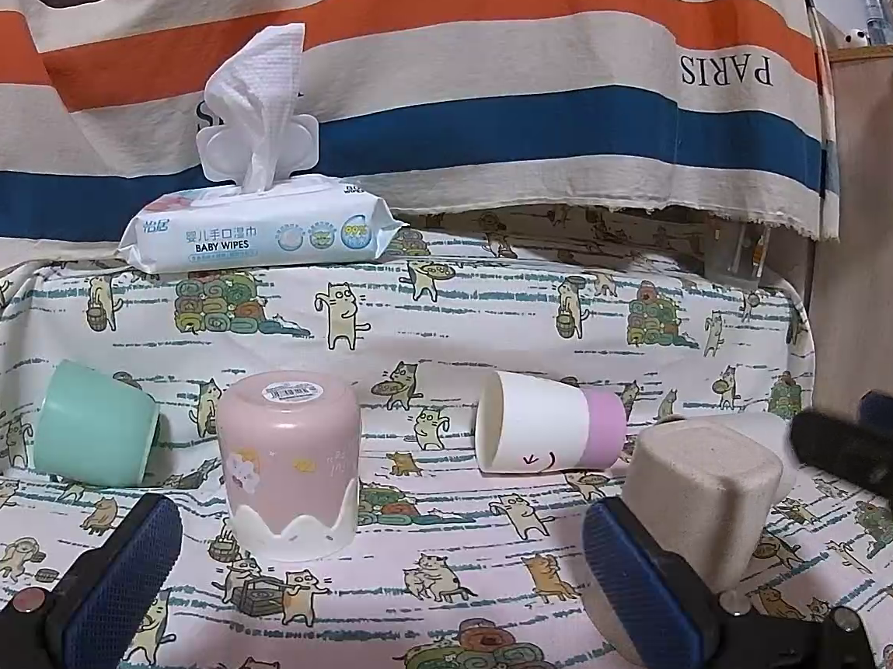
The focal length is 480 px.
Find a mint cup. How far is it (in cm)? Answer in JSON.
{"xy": [98, 424], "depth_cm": 30.4}
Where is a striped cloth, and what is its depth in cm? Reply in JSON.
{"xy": [529, 21], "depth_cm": 34.5}
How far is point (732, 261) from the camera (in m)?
0.423
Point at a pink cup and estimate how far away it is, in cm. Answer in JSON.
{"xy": [287, 428], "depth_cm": 23.9}
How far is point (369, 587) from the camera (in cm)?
23.9
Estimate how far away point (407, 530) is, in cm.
29.1
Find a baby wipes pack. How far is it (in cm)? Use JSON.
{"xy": [270, 217], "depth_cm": 33.7}
